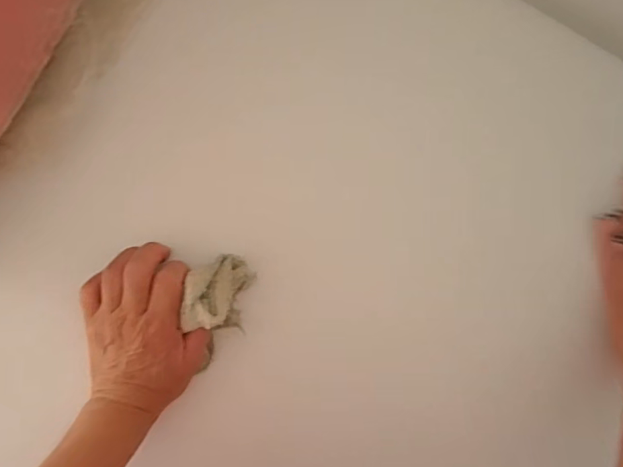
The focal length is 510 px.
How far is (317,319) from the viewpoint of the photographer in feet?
1.801

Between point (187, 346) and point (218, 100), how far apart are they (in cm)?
24.5

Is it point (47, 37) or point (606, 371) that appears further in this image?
point (606, 371)

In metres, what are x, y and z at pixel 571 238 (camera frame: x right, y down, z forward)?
(0.253, 0.005, 0.494)

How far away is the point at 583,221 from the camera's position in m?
0.498

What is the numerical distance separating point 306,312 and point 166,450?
0.637 ft

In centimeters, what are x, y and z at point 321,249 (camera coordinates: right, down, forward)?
(1.1, 1.8, 55.6)

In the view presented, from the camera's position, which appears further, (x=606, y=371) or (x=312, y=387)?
(x=312, y=387)

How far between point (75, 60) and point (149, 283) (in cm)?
19.1

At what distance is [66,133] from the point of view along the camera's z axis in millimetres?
424

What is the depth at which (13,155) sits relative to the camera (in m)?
0.403

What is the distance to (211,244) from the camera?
1.761ft

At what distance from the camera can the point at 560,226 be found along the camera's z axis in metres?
0.497

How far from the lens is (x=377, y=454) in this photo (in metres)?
0.507

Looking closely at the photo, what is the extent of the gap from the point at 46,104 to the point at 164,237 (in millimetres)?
167

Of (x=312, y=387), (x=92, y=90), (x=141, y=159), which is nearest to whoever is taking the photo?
(x=92, y=90)

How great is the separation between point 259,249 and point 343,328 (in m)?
0.125

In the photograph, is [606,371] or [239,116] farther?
[239,116]

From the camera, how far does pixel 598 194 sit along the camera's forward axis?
50.2cm

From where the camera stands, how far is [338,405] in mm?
529

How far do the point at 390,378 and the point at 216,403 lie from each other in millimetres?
181

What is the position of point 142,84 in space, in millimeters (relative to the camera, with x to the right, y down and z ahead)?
(-154, -136, 463)

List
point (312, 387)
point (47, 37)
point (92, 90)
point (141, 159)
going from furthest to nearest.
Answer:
point (312, 387), point (141, 159), point (92, 90), point (47, 37)
